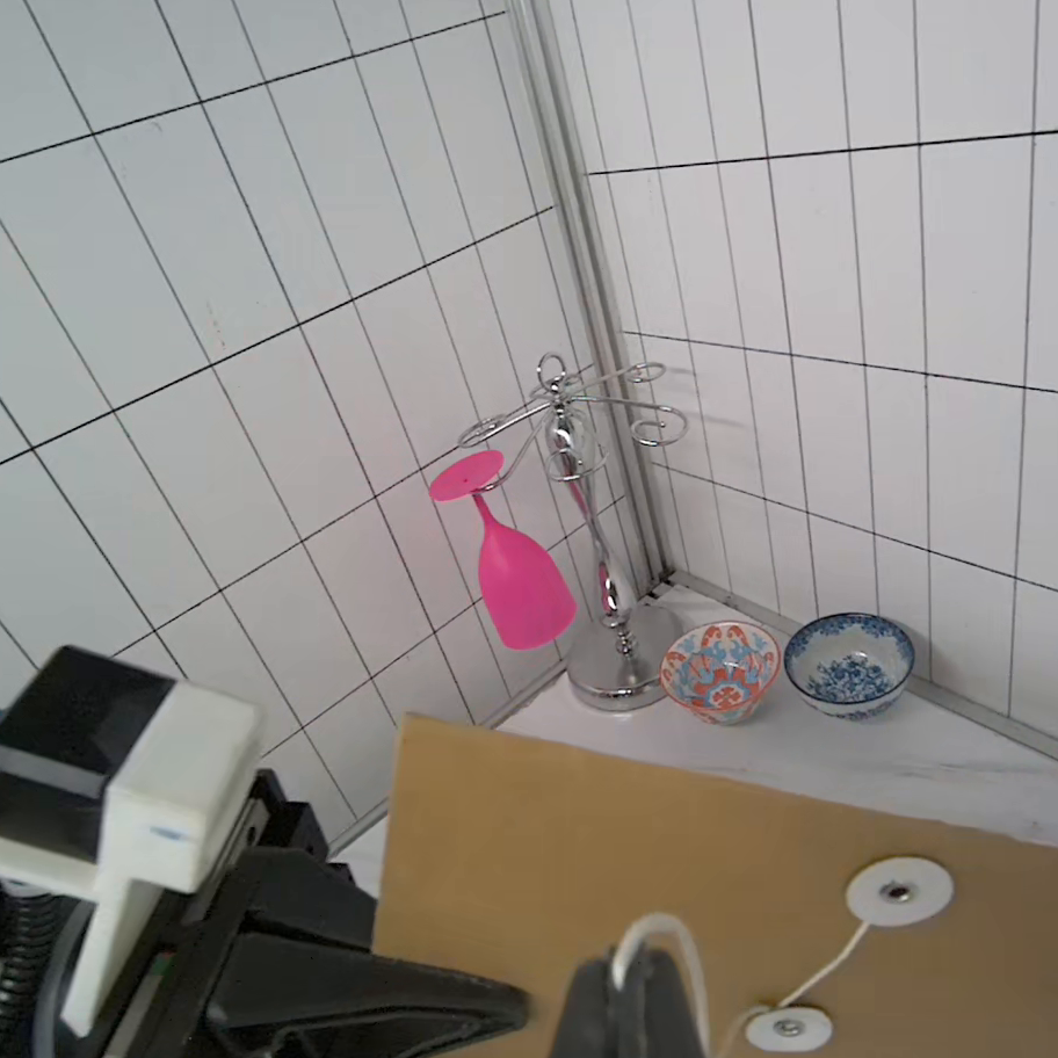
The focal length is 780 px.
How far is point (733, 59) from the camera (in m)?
0.61
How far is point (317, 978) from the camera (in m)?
0.20
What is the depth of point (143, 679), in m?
0.17
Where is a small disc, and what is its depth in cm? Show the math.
Pixel: (903, 889)
Edges: (847, 892), (953, 892)
Apparent span = 953 - 847 = 106 px
Real span ~ 2.4 cm
Distance from the camera = focal length * real span / apparent span = 780 * 2.4 / 106 = 17.7 cm
